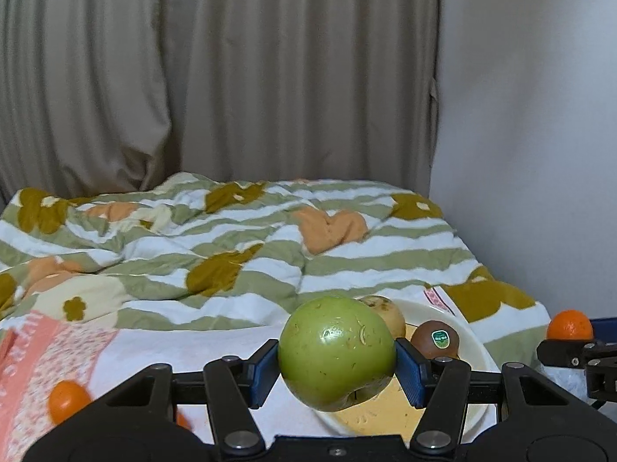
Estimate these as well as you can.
The way the cream plate at (386, 413) must go, vertically in the frame, to land at the green sticker is up.
In this photo, the way the green apple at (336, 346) must go, left or right, to reach the green sticker is right.
toward the green apple, the camera-relative depth direction for the cream plate at (386, 413): closer
Camera depth of the green sticker relative to the green apple: farther.
